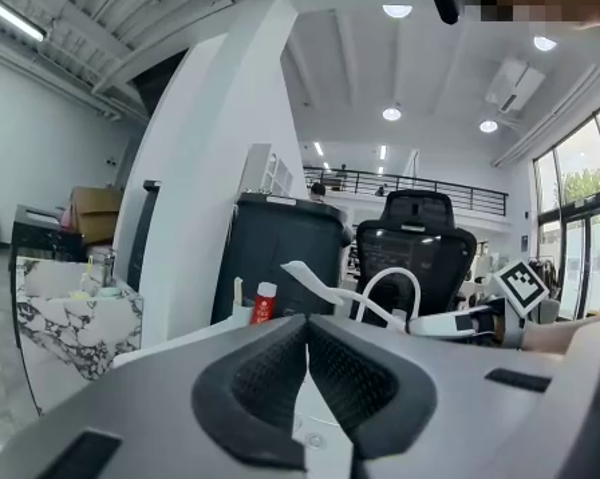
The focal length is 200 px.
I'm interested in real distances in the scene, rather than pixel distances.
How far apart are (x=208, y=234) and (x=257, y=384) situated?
0.755 metres

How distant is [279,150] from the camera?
2.680 meters

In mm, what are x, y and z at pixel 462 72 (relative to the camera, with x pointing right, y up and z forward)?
(4147, 4088, 3231)

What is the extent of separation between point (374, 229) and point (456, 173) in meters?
6.800

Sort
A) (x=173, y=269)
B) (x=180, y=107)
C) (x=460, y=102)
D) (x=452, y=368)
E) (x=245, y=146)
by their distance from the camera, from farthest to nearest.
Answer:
(x=460, y=102) → (x=180, y=107) → (x=245, y=146) → (x=173, y=269) → (x=452, y=368)

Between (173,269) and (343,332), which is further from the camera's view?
(173,269)

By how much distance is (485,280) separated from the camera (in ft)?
8.036

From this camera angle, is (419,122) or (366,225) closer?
(366,225)

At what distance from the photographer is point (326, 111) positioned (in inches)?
231.25

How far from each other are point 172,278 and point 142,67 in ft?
8.337

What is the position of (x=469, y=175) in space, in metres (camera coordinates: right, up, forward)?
(5.506, 1.941, 5.199)

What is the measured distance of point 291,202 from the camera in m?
0.795

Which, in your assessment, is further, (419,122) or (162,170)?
(419,122)

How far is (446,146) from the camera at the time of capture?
17.312ft

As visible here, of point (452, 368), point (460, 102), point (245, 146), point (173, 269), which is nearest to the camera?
point (452, 368)

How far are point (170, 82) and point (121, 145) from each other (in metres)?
2.604

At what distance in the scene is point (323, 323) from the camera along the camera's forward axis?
0.105 metres

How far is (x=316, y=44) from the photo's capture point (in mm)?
3843

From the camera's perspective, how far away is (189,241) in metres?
0.665

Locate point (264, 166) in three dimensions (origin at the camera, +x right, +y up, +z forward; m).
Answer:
(-0.393, 0.801, 2.110)

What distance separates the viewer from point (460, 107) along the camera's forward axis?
424.0cm

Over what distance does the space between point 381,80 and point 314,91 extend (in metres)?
2.098

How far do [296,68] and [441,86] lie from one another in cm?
416.1
